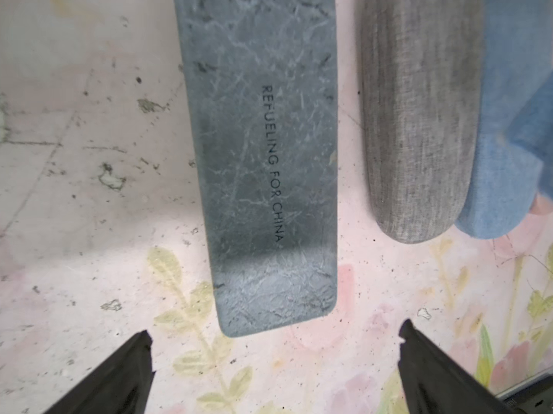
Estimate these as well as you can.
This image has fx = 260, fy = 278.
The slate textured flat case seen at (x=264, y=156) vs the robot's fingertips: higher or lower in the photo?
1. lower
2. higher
2
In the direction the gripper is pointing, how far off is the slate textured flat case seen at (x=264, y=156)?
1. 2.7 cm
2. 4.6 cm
2
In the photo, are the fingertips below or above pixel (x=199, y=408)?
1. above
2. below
1
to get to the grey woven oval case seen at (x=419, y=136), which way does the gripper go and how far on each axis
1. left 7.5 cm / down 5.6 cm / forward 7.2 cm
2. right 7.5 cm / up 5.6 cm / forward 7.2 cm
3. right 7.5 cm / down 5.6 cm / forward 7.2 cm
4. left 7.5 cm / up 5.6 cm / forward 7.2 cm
2
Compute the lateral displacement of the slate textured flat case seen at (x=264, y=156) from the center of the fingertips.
Left 0.6 cm
